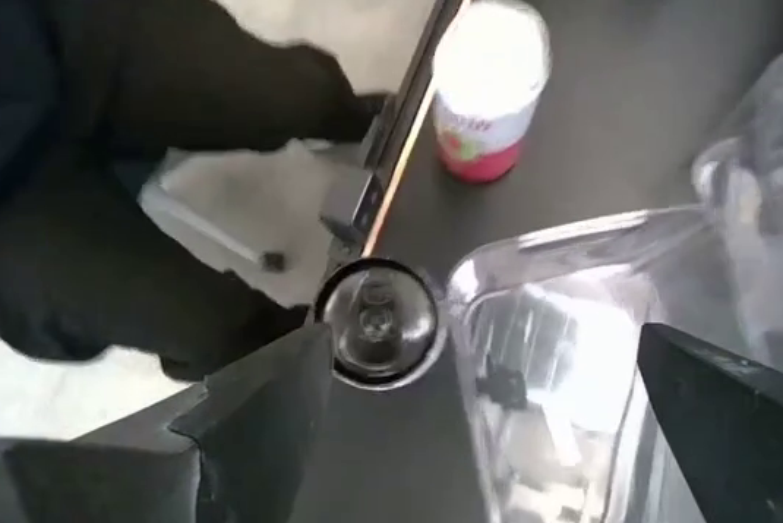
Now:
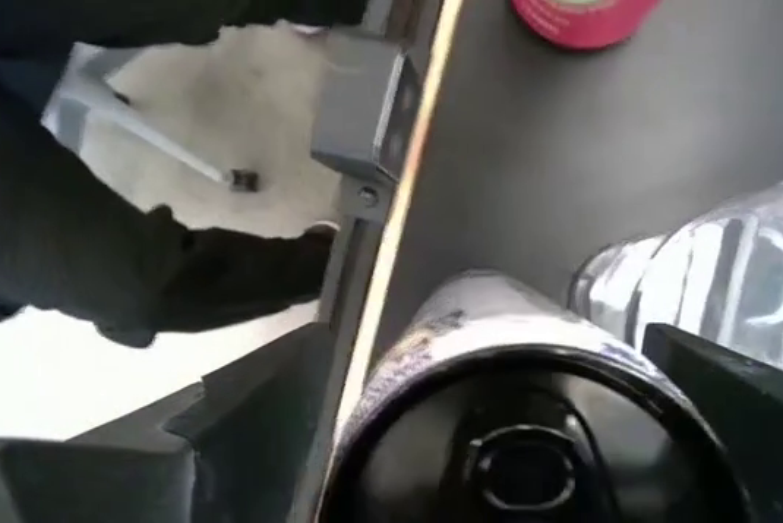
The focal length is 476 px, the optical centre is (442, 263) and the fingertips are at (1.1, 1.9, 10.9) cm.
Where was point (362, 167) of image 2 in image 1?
[345, 231]
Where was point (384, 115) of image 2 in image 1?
[360, 202]
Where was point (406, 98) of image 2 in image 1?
[373, 197]
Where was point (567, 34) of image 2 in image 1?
[470, 173]
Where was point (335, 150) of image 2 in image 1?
[335, 217]
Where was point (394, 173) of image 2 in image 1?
[363, 234]
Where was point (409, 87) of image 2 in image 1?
[375, 192]
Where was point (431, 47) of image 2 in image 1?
[392, 175]
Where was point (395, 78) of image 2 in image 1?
[367, 184]
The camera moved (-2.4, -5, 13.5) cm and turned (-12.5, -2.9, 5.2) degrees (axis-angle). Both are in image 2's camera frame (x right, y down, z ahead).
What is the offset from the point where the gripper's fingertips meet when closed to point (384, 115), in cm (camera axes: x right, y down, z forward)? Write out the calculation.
In image 1: (360, 202)
Lens distortion: small, but there's too little parallax to triangulate reliably
Depth by eye ≈ 13.6 cm
Right of the camera = (x - centre x) · depth / focal length = (384 - 442) · 13.6 / 476 = -1.7 cm
Down from the camera = (y - centre y) · depth / focal length = (115 - 263) · 13.6 / 476 = -4.2 cm
From the fingertips = (right, down, depth) - fingertips = (-1.7, -4.2, 13.6) - (1.1, 1.9, 10.9) = (-2.8, -6.1, 2.7) cm
Would closing now pinch that exact spot? no
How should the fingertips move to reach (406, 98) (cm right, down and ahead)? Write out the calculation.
In image 1: (373, 197)
Lens distortion: small, but there's too little parallax to triangulate reliably
Depth by eye ≈ 15.1 cm
Right of the camera = (x - centre x) · depth / focal length = (406 - 442) · 15.1 / 476 = -1.1 cm
Down from the camera = (y - centre y) · depth / focal length = (98 - 263) · 15.1 / 476 = -5.2 cm
From the fingertips = (right, down, depth) - fingertips = (-1.1, -5.2, 15.1) - (1.1, 1.9, 10.9) = (-2.2, -7.1, 4.2) cm
Would closing now pinch that exact spot? no
